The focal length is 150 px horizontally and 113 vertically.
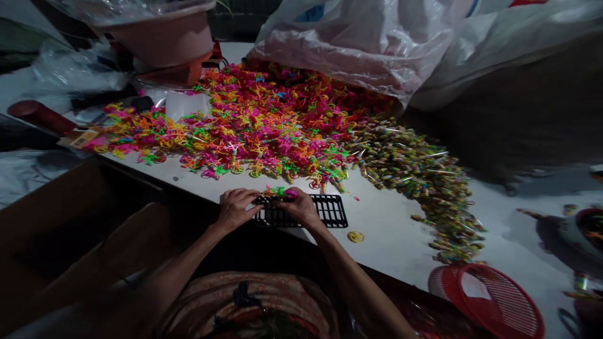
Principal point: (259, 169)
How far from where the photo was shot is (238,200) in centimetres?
32.5

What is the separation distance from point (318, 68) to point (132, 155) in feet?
2.156

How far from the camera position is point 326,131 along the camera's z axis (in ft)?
1.669

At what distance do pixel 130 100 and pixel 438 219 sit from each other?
3.321ft

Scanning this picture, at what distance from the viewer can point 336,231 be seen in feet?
1.165

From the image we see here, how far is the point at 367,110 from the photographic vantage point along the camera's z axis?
1.700 feet

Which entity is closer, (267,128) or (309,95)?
(267,128)

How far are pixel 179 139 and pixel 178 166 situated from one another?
98mm

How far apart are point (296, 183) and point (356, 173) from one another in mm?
198

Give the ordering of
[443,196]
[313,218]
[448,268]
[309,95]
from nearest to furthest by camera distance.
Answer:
[313,218]
[448,268]
[443,196]
[309,95]

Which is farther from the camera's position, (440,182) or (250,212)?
(440,182)

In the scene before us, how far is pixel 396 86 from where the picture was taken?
41.7 cm

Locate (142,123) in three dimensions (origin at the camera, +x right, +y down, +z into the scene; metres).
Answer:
(-0.340, -0.178, 0.434)

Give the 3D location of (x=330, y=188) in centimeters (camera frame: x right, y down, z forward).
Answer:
(19.1, 6.8, 41.0)

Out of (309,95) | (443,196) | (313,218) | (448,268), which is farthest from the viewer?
(309,95)

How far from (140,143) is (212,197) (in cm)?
29.7

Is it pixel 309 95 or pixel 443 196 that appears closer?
pixel 443 196

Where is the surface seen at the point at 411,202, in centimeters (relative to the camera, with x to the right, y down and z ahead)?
(42.2, 12.1, 41.8)

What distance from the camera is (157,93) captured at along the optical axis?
1.746 ft

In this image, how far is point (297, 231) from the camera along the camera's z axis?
35.0 cm

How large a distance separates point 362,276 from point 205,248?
0.908ft

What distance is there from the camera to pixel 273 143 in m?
0.444

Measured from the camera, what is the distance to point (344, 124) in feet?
1.650
